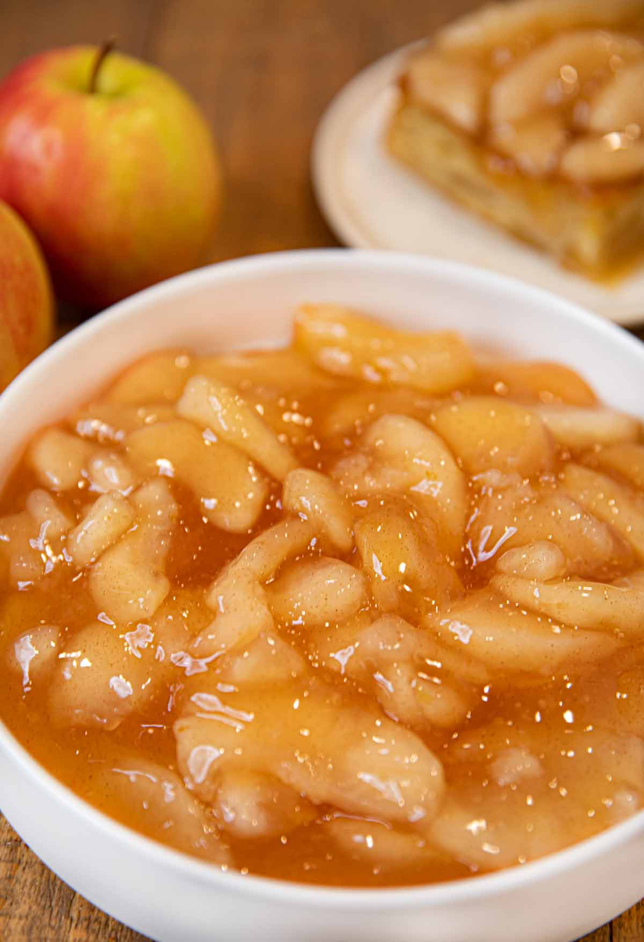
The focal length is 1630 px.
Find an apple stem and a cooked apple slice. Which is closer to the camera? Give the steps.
Apple stem: pixel (100, 61), depth ≈ 51.5 cm
Cooked apple slice: pixel (311, 749), depth ≈ 35.8 cm
Depths: 35.8 < 51.5
Closer: cooked apple slice
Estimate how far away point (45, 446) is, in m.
0.42
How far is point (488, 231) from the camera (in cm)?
56.9
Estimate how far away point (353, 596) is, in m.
0.38
